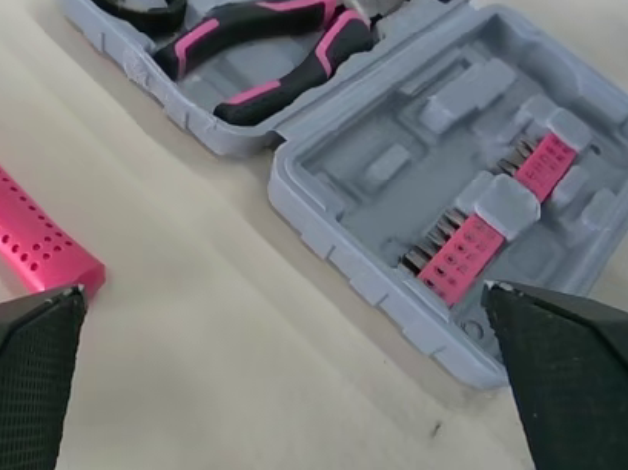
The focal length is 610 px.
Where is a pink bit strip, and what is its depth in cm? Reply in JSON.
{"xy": [453, 269], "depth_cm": 21.9}
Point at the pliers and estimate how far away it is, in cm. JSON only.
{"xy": [349, 11], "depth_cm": 28.2}
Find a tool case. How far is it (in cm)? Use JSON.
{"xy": [399, 142], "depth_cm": 25.7}
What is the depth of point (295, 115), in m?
0.24
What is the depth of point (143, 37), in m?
0.25
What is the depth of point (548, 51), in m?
0.31
